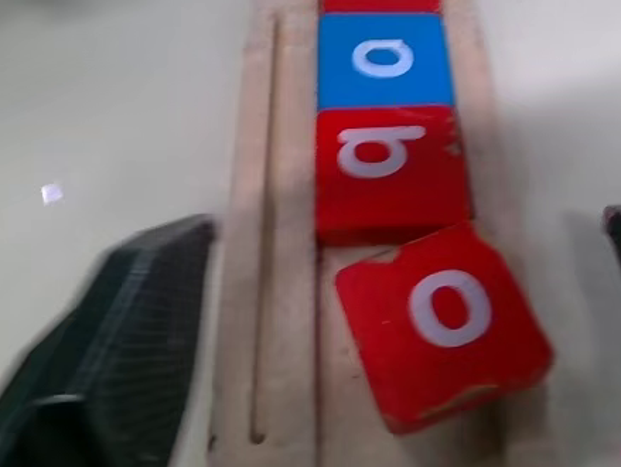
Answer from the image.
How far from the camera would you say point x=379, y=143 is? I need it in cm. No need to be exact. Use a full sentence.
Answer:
Looking through the camera, point x=379, y=143 is about 12 centimeters away.
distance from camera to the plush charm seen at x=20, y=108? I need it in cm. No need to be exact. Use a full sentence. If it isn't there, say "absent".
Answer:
absent
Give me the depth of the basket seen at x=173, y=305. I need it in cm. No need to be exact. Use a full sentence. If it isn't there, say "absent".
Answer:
absent
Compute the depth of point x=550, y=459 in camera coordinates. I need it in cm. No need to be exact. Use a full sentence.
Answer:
Point x=550, y=459 has a depth from the camera of 10 centimeters.
